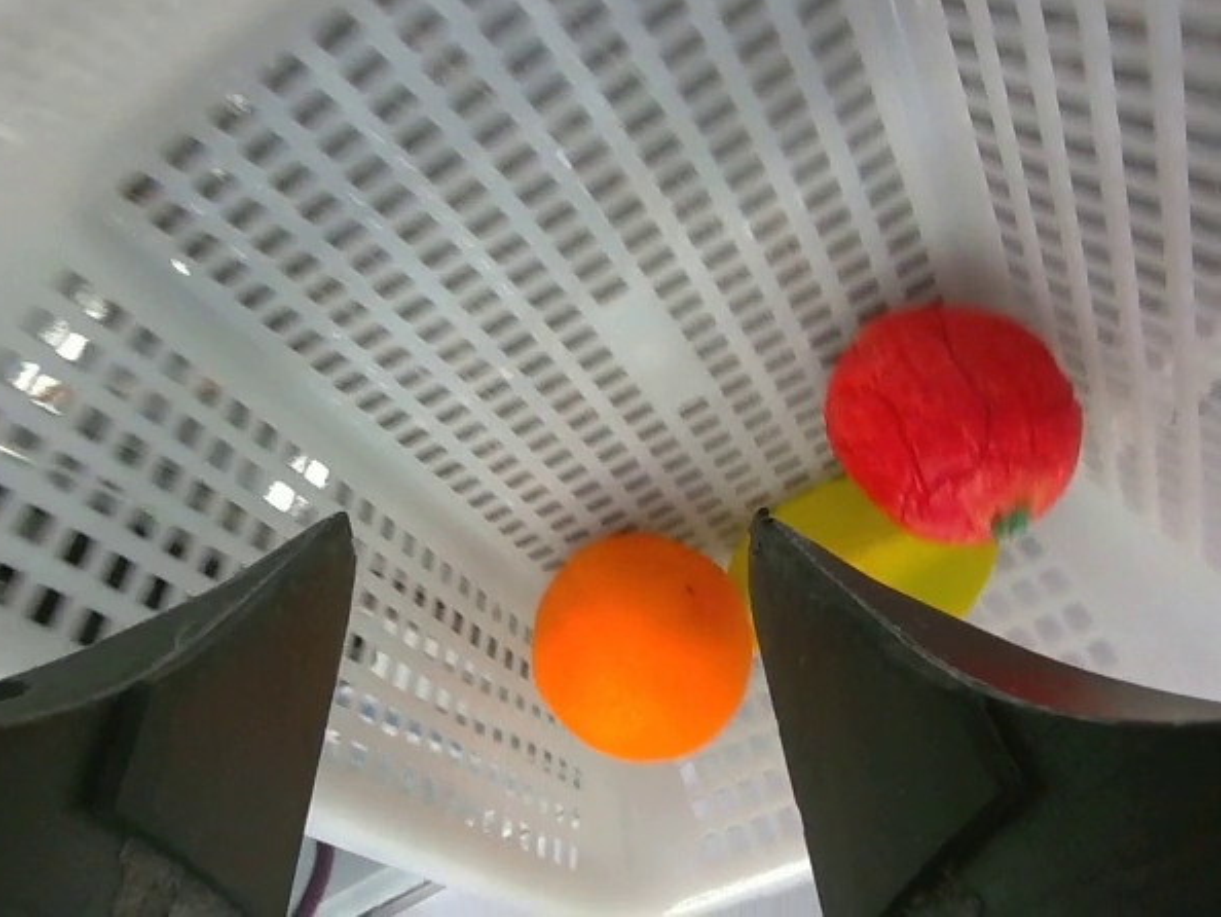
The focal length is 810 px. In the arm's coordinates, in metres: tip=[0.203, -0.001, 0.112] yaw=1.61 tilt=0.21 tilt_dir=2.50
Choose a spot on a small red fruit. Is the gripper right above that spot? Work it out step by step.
Small red fruit: at (950, 420)
Where the gripper would land: (502, 274)
Offset right in the picture ≈ 0.113 m
Offset up in the picture ≈ -0.023 m
Picture right, in the arm's axes = (cos(yaw), sin(yaw)) = (cos(1.61), sin(1.61)) = (-0.039, 0.999)
Picture up, in the arm's axes = (-sin(yaw), cos(yaw)) = (-0.999, -0.039)
Move = offset right × picture right + offset up × picture up = 0.113 × (-0.039, 0.999) + (-0.023) × (-0.999, -0.039) = (0.019, 0.114) m
Target = tip + move = (0.203, -0.001) + (0.019, 0.114) = (0.222, 0.113) m
Distance to move = √(0.019² + 0.114²) = 0.116 m
Lined up (within 0.02 m)? 0.116 ≥ 0.02, so no
